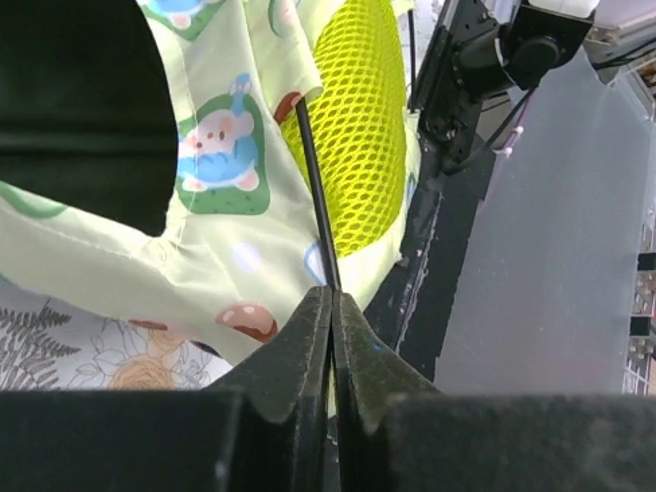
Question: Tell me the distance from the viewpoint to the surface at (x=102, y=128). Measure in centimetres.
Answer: 29.0 centimetres.

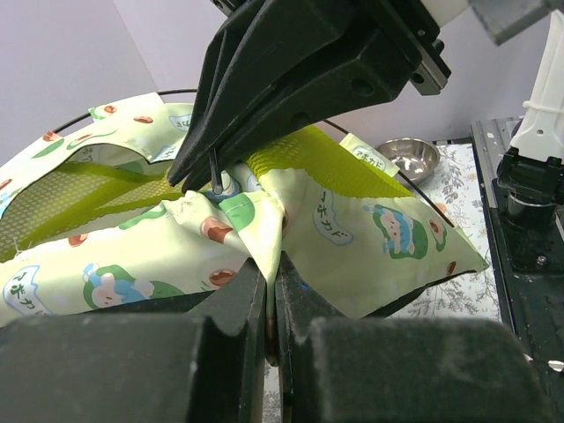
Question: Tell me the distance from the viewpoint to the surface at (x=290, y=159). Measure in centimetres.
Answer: 17.0 centimetres.

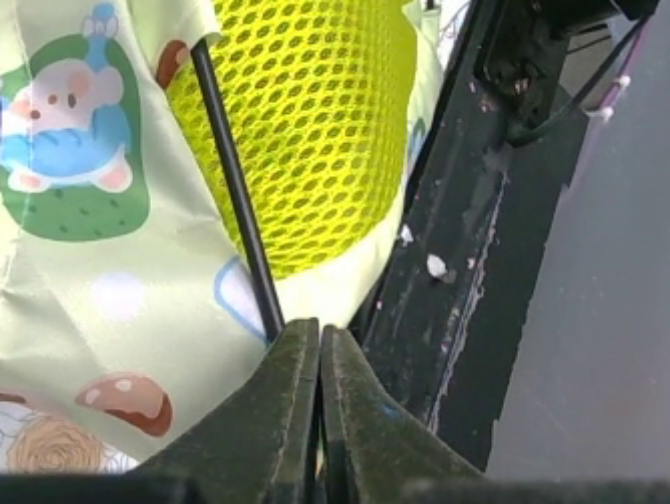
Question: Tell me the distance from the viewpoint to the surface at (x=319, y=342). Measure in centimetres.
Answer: 13.2 centimetres.

